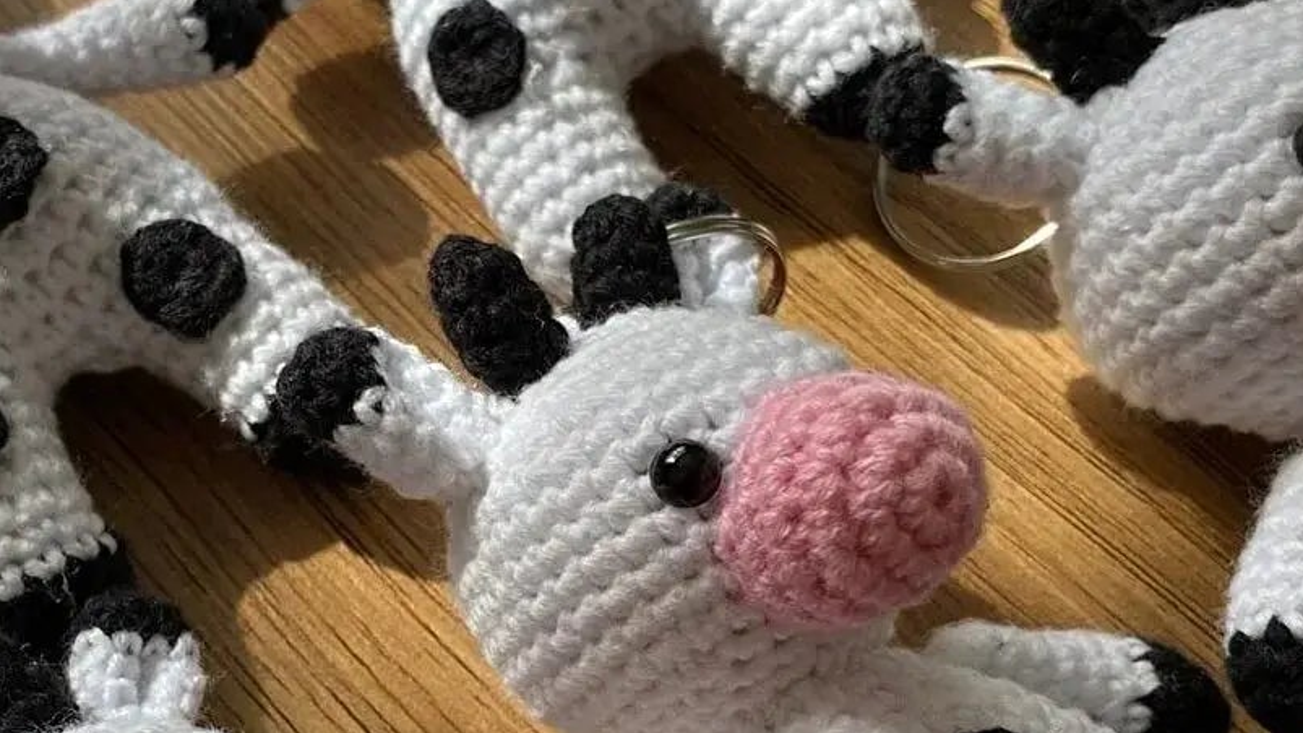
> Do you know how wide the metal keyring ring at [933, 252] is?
2.5 cm
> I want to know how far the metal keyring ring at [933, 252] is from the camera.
38.9 cm
